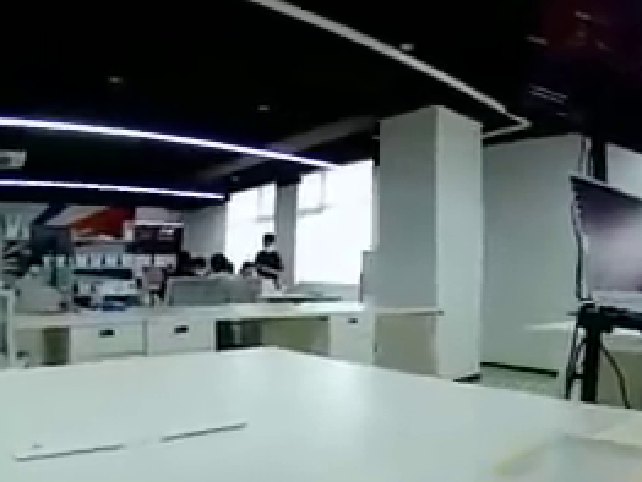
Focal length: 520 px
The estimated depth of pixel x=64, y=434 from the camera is 0.5 m.
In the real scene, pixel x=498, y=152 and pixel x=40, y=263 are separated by 5.3 m, point to point.
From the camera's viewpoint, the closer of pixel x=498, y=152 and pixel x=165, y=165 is pixel x=498, y=152.
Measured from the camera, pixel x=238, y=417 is 0.7 m away.
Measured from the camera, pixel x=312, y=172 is 6.3 m away.
